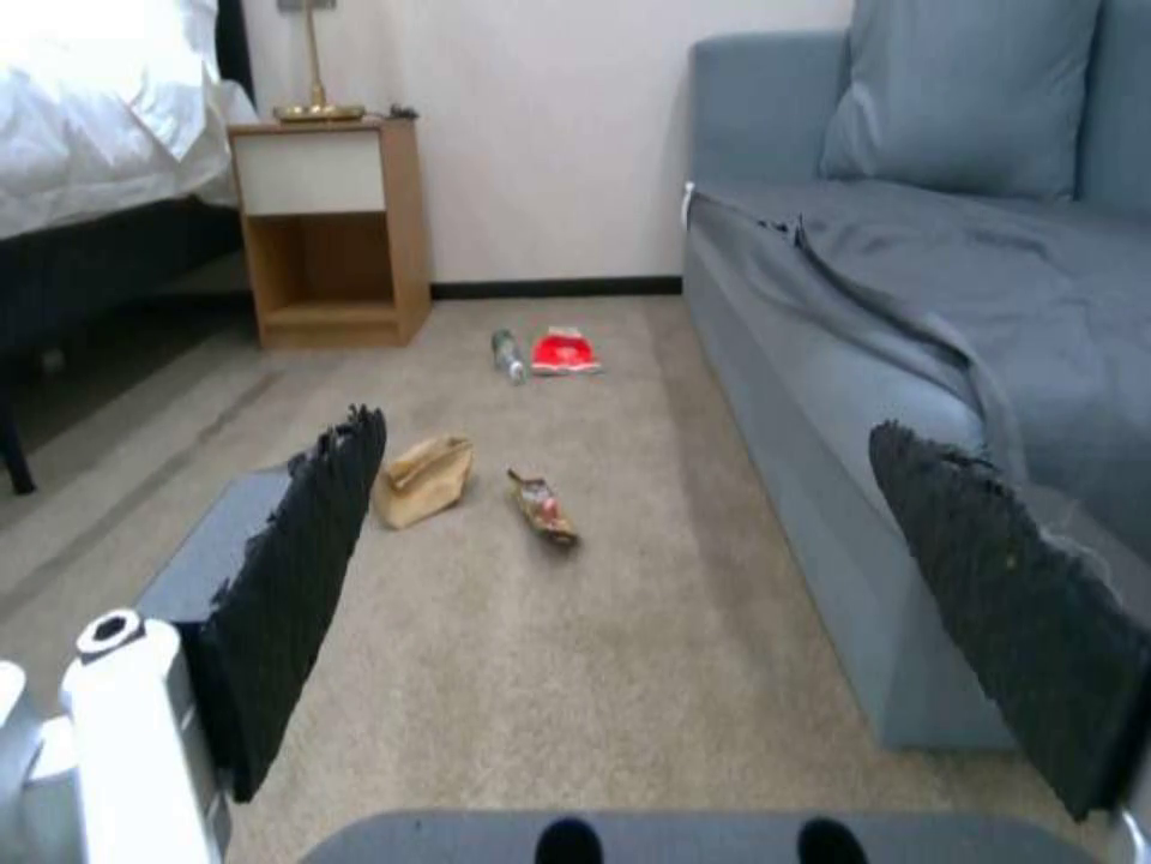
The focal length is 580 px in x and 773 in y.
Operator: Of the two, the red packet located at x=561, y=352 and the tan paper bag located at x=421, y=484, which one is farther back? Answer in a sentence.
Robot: Of the red packet located at x=561, y=352 and the tan paper bag located at x=421, y=484, the one farther from the camera is the red packet.
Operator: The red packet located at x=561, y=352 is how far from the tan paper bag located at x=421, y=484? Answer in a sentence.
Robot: The vector from the tan paper bag located at x=421, y=484 to the red packet located at x=561, y=352 has a length of 0.6 m.
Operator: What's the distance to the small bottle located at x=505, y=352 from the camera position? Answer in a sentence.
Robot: The distance between the lens and the small bottle located at x=505, y=352 is 1.4 m.
